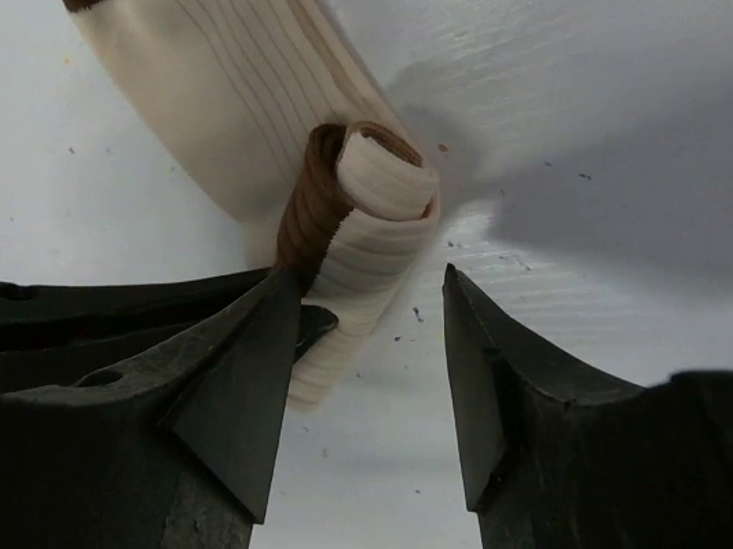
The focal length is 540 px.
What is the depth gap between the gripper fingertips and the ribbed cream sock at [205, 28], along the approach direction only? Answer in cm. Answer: 6.2 cm
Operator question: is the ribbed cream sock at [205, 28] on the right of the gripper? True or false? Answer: False
